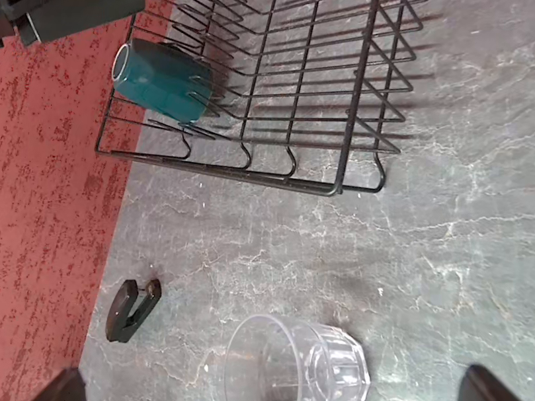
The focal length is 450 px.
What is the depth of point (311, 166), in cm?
46.3
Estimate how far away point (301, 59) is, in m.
0.515
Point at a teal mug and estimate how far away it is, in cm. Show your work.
Pixel: (160, 76)
Endpoints: (115, 60), (210, 98)
Span in pixels = √((210 - 115)² + (98 - 60)²) = 102 px
Real span ≈ 12.4 cm
Distance = focal length · real span / span in pixels = 450 · 12.4 / 102 = 54.7 cm
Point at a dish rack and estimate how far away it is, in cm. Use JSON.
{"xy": [292, 1], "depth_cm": 55.6}
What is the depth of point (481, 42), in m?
0.357
